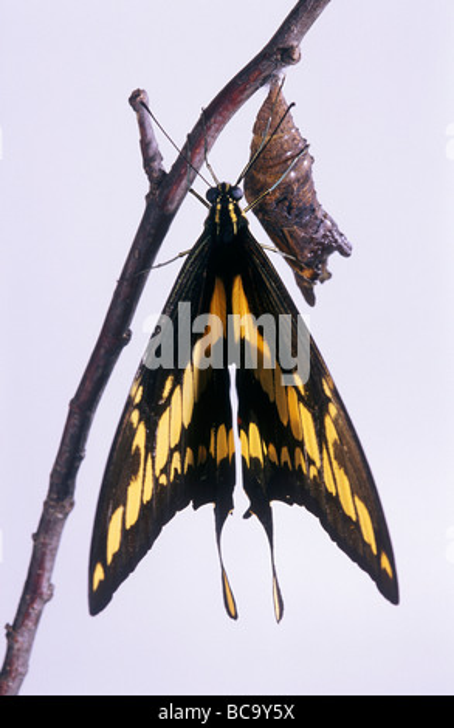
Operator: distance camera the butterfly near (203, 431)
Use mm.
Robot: 184
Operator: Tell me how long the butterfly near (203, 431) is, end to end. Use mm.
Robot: 71
